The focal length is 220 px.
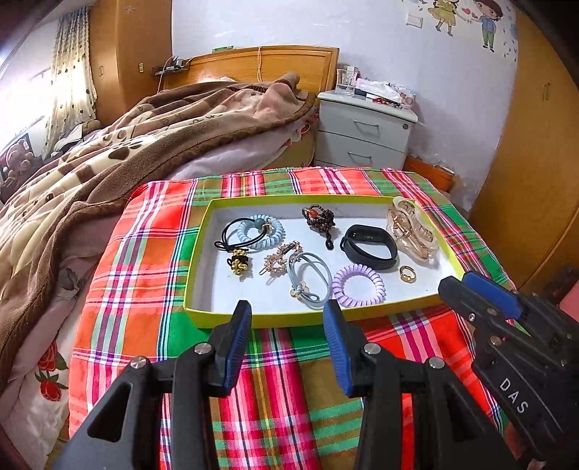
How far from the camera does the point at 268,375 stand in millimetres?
152

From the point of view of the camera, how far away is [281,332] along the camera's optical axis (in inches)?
7.16

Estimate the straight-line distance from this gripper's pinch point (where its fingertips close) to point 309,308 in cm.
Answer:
7.1

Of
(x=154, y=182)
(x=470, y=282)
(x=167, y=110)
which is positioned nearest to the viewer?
(x=470, y=282)

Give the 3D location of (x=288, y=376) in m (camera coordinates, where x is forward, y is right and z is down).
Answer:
(0.153, 0.002, 0.100)

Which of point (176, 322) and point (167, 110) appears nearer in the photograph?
point (176, 322)

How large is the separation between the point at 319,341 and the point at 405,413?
0.340ft

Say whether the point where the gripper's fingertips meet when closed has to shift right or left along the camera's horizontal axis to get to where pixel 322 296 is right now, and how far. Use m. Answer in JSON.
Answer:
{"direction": "right", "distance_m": 0.034}

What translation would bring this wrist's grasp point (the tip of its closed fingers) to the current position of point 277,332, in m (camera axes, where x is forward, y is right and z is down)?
(0.051, -0.008, 0.038)

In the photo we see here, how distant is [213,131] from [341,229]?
0.465 metres

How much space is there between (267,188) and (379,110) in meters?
0.672

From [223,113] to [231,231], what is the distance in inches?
30.83

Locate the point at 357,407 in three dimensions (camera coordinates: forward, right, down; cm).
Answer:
(13.5, 5.5, 12.4)

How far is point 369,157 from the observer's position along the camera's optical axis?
0.824m

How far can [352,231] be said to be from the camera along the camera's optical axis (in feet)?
0.804

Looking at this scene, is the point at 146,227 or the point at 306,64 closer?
the point at 146,227

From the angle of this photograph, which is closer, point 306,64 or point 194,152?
point 194,152

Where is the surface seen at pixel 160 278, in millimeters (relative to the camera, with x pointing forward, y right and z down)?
(210, -135, 33)

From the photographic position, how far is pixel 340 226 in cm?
27.5

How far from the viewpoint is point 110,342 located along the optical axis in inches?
5.92

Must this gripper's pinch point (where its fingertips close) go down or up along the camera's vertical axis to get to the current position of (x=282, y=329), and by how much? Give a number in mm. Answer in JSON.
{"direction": "down", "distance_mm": 35}

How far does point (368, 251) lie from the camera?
0.247m

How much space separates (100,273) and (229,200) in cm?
19.5

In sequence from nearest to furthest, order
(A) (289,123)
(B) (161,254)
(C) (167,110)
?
1. (B) (161,254)
2. (A) (289,123)
3. (C) (167,110)

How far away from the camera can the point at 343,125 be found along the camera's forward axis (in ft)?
2.557

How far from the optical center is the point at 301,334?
7.12 inches

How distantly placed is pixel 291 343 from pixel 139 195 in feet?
1.095
